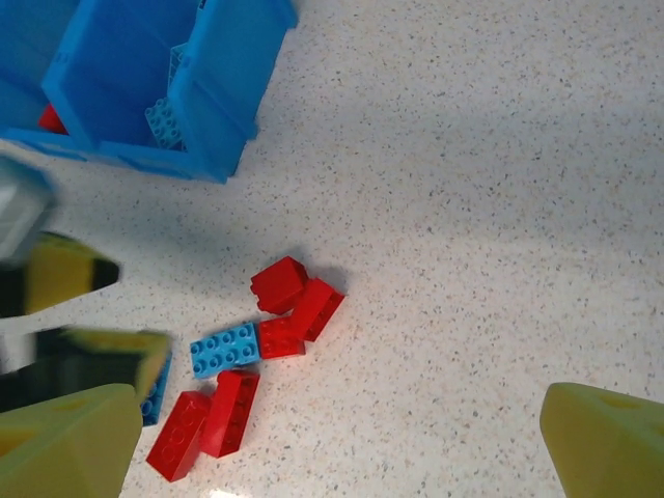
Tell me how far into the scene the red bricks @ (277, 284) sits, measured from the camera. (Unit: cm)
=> 33.1 cm
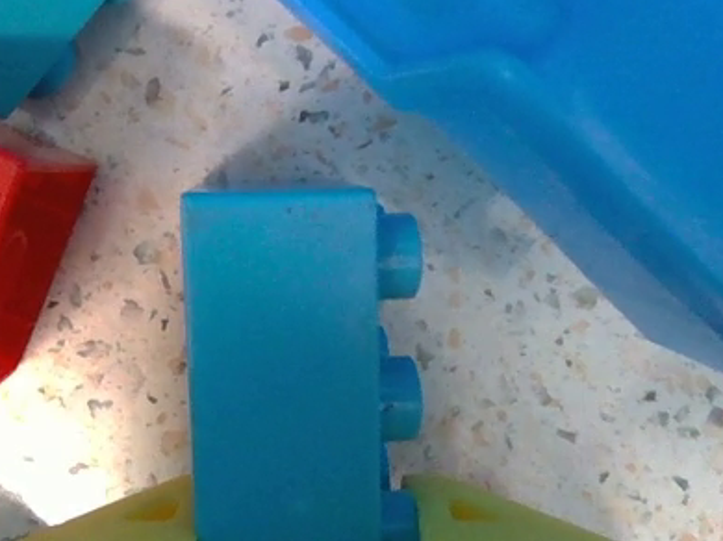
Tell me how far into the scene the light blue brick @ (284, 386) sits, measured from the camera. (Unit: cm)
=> 7.1 cm
